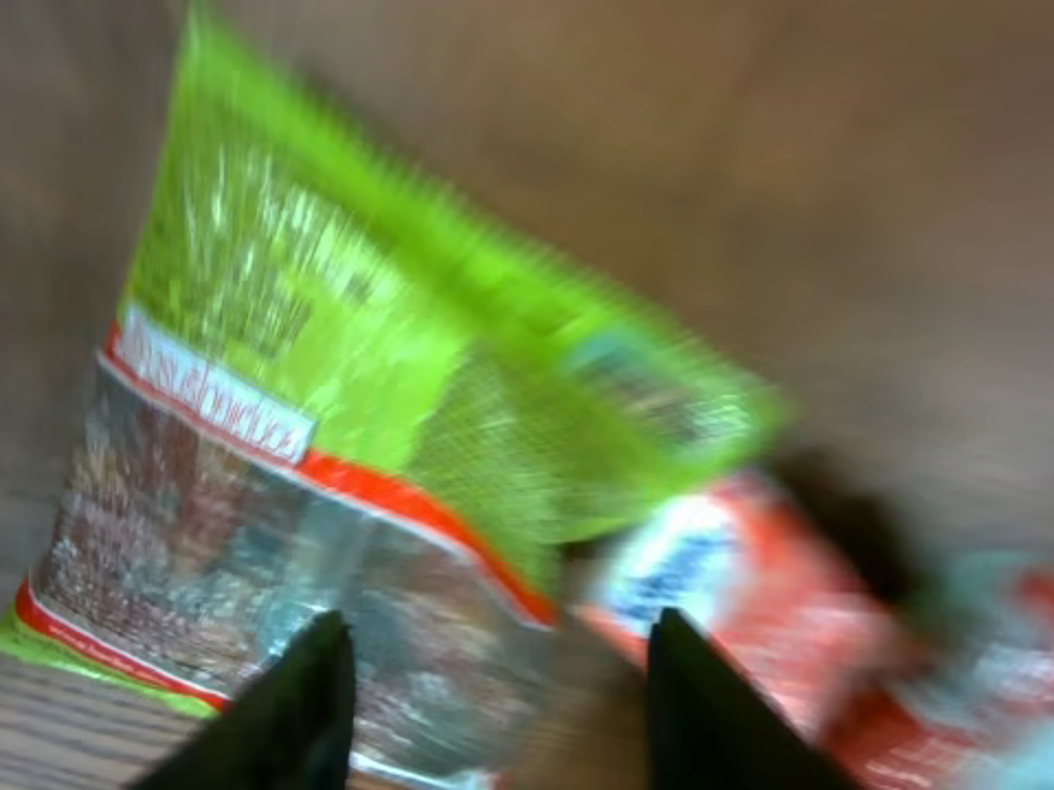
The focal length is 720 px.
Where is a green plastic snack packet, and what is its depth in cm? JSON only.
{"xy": [398, 407], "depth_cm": 14.2}
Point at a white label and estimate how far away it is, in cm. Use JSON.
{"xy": [187, 380], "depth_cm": 14.7}
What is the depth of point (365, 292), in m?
0.137
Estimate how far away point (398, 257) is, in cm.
13.8
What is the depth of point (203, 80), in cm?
14.1
